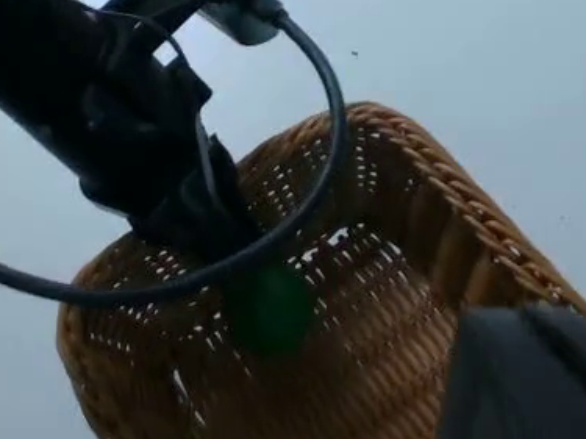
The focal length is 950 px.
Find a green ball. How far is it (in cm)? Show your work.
Pixel: (267, 302)
Opposite edges: (231, 330), (311, 295)
Size in pixels = √((311 - 231)² + (330 - 295)²) = 87 px
Physical size ≈ 4.8 cm
Distance = focal length · physical size / size in pixels = 950 · 4.8 / 87 = 52.4 cm
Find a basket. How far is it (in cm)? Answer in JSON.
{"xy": [410, 246], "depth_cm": 53.8}
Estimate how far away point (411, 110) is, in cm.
60.8
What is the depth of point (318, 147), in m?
0.499
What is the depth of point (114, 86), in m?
0.372
